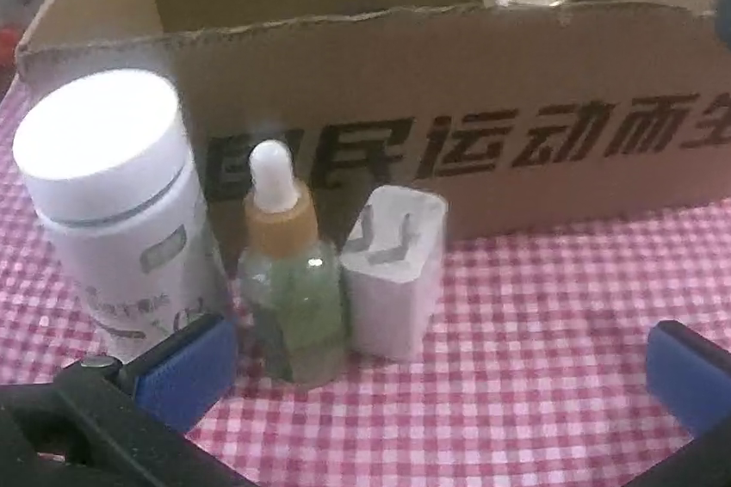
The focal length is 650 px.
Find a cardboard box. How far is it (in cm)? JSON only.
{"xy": [331, 31], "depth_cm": 19.6}
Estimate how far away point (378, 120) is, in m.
0.224
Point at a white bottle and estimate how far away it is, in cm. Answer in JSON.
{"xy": [102, 151], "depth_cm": 15.2}
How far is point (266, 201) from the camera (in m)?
0.173
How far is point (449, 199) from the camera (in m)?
0.258
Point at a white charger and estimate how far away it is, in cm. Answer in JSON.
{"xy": [393, 252], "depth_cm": 21.1}
